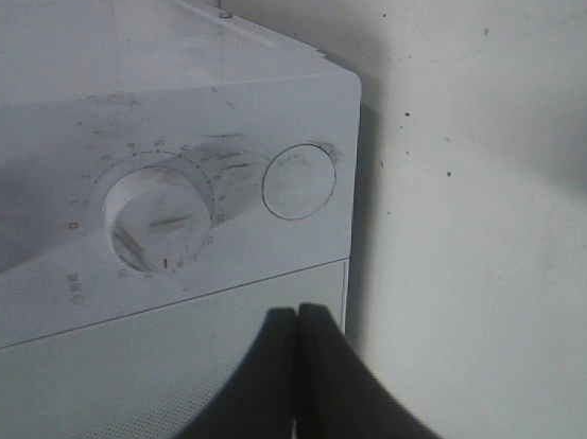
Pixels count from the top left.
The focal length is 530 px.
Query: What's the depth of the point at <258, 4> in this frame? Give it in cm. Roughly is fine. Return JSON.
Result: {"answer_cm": 36}
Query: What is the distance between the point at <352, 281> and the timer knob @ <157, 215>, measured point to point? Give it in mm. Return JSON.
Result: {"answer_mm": 134}
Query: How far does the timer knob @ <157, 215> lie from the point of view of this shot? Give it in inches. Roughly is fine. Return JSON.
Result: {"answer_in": 8}
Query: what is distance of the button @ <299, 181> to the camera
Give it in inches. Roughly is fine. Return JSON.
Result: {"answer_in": 9}
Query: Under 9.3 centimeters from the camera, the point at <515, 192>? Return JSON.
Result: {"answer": false}
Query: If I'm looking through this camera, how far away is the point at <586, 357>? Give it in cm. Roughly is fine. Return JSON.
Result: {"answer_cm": 16}
